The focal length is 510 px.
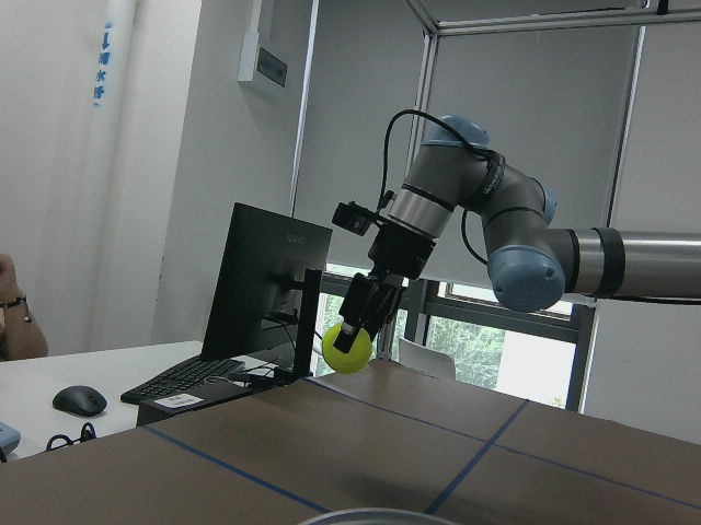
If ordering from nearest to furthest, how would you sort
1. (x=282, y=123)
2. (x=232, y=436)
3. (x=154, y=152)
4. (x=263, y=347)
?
(x=232, y=436)
(x=263, y=347)
(x=154, y=152)
(x=282, y=123)

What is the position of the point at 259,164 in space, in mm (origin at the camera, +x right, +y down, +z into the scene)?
(-464, -508, 2577)

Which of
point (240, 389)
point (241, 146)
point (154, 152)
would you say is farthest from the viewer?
point (241, 146)

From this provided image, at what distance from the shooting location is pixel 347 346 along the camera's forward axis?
0.637 m

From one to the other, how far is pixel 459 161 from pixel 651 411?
196.0 cm

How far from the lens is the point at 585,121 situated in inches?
88.66

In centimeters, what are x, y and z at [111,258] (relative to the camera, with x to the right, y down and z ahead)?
(-105.0, -2.6, 223.1)

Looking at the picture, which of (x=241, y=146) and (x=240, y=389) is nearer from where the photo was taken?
(x=240, y=389)

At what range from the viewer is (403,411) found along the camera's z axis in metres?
0.967

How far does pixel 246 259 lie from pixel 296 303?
28.5 cm

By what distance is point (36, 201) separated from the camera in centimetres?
220.6

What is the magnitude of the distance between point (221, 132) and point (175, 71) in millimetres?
315

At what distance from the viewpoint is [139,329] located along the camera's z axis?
2.161 meters

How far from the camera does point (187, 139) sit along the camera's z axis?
215.0 centimetres

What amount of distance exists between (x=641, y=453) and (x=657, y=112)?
1716 mm

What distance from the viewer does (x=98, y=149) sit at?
216.5 cm

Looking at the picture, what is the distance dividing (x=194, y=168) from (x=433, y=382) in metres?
1.482

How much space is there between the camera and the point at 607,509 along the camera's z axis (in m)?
0.681

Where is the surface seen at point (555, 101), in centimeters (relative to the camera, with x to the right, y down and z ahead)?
(93.0, -74.2, 230.2)

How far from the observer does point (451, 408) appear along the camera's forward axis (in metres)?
1.043

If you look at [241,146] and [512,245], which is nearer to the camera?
[512,245]

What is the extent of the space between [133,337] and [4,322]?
921mm

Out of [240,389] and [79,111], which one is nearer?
[240,389]
